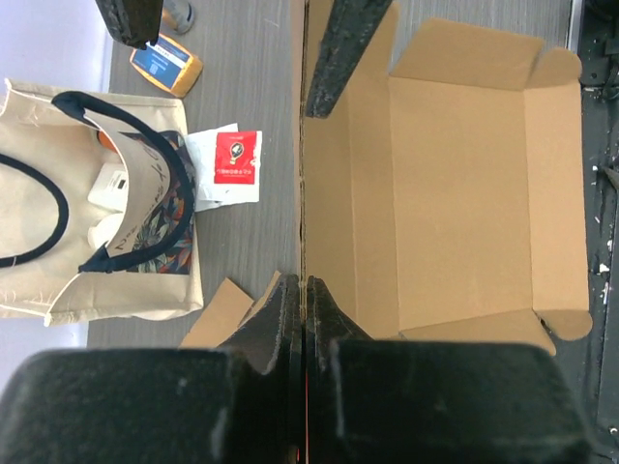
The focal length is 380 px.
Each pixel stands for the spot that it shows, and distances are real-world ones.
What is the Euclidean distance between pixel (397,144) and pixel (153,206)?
286 millimetres
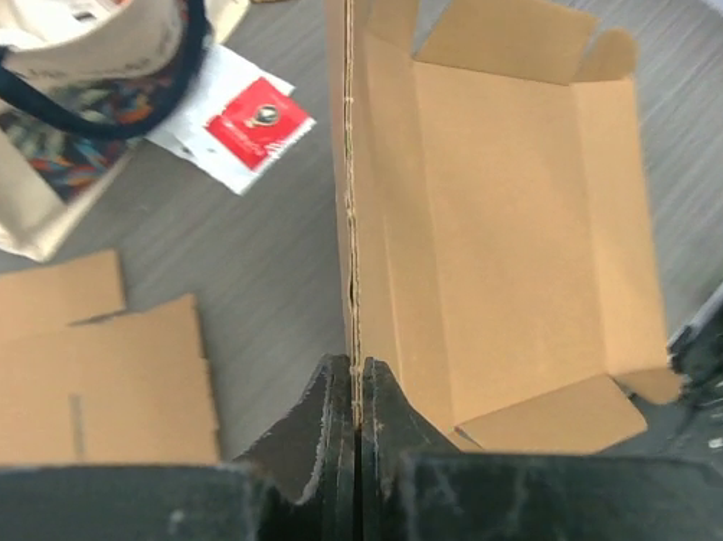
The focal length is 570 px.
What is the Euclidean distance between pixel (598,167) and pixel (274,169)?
289 millimetres
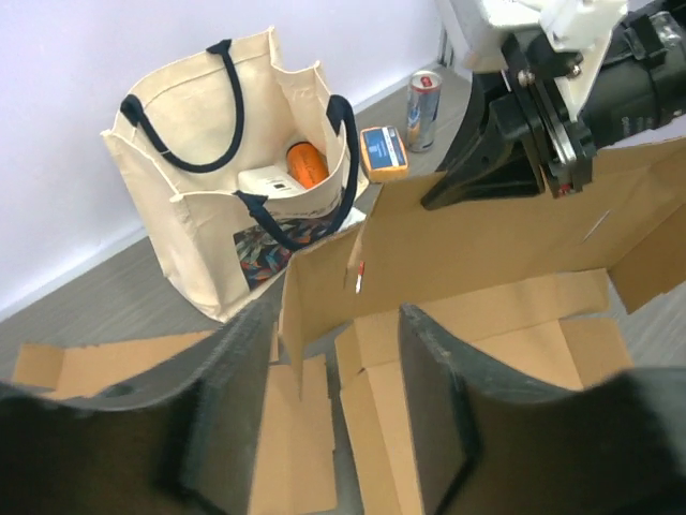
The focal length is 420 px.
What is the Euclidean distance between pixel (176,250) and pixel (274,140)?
263 millimetres
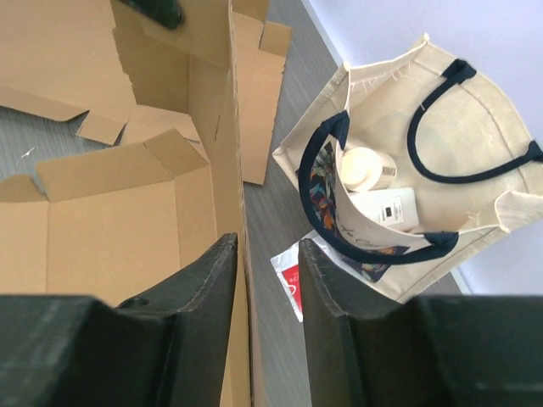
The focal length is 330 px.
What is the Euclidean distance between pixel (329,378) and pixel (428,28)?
642 millimetres
